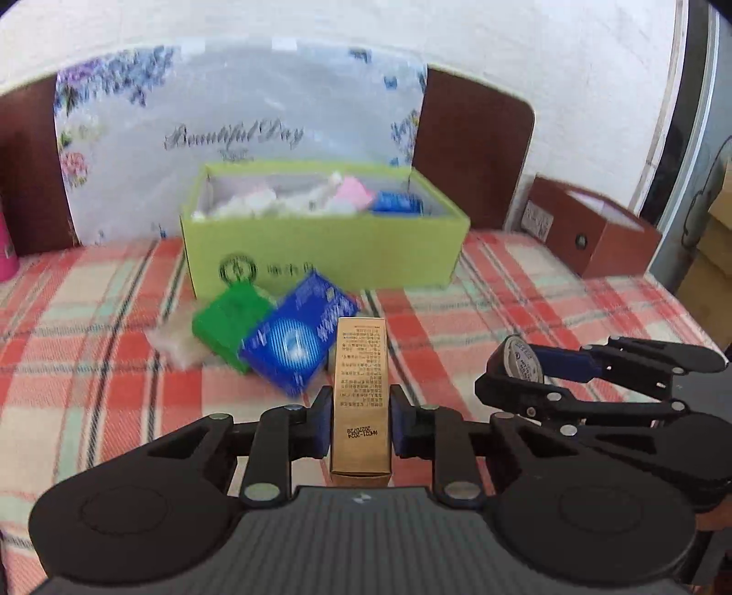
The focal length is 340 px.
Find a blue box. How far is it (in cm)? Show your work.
Location: (288, 346)
Endpoints: (273, 312), (328, 351)
Apparent size = sqrt((328 - 273)**2 + (351 - 312)**2) = 67 px
Physical size ~ 5.3 cm
Distance from the camera = focal length * physical size / apparent size = 340 * 5.3 / 67 = 26.9 cm
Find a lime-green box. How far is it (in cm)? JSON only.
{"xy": [364, 251], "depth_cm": 32.0}
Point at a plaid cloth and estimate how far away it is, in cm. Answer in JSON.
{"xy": [85, 387], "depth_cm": 20.6}
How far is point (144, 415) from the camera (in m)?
0.206
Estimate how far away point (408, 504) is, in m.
0.058
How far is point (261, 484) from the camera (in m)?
0.062
